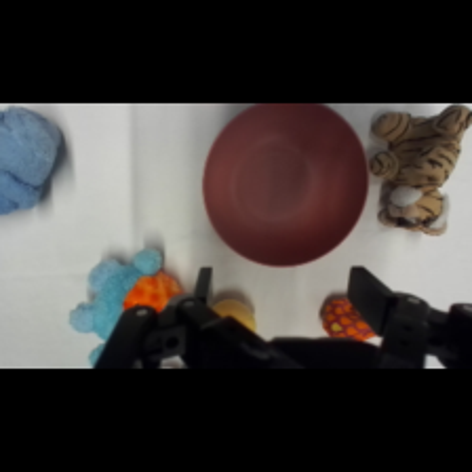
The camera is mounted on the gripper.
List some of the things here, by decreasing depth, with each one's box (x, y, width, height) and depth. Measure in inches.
- red bowl: [204, 103, 165, 163], 12.8 in
- yellow ball: [213, 299, 44, 34], 12.7 in
- light blue plush toy: [70, 249, 92, 116], 12.4 in
- light blue plush toy: [0, 107, 61, 108], 10.3 in
- tiger plush toy: [371, 105, 101, 131], 10.0 in

